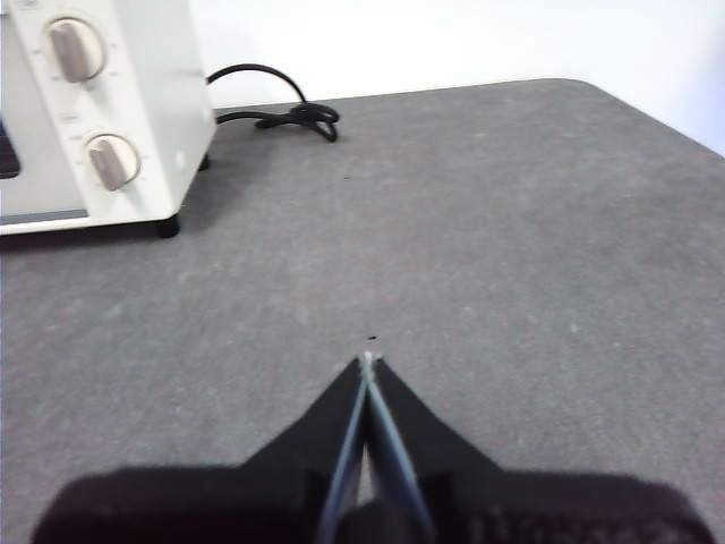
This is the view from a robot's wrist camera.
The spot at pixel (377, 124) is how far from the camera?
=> Approximately 65.4 cm.
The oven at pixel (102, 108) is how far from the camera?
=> Approximately 35.0 cm.
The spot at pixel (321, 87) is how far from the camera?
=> Approximately 75.2 cm.
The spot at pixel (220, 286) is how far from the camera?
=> Approximately 37.1 cm.
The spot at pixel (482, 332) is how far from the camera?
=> Approximately 31.9 cm.
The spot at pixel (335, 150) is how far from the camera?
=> Approximately 58.9 cm.
